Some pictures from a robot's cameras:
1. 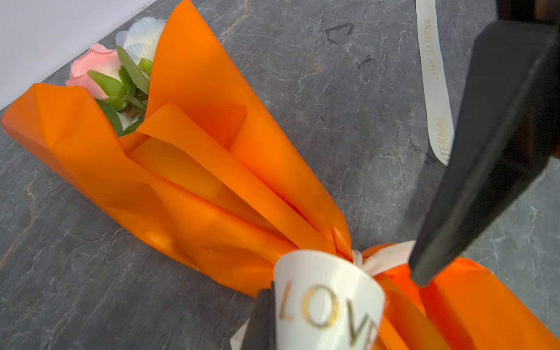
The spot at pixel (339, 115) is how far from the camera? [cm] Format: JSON {"answer_cm": 31.5}
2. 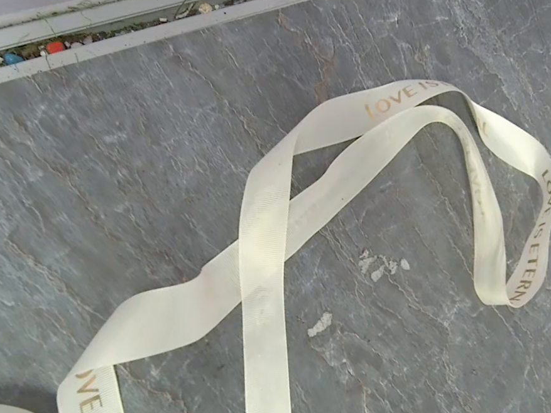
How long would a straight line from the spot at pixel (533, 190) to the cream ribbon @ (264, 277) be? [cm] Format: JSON {"answer_cm": 22.7}
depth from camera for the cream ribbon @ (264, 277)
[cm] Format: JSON {"answer_cm": 22.8}
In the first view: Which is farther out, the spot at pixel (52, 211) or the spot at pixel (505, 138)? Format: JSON {"answer": "spot at pixel (52, 211)"}
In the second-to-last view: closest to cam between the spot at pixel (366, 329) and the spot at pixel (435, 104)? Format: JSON {"answer": "spot at pixel (366, 329)"}
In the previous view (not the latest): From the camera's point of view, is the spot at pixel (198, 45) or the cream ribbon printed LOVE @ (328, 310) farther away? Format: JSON {"answer": "spot at pixel (198, 45)"}
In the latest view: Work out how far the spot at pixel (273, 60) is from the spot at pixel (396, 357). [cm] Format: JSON {"answer_cm": 18.2}
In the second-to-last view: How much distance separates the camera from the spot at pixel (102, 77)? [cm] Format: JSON {"answer_cm": 25.5}
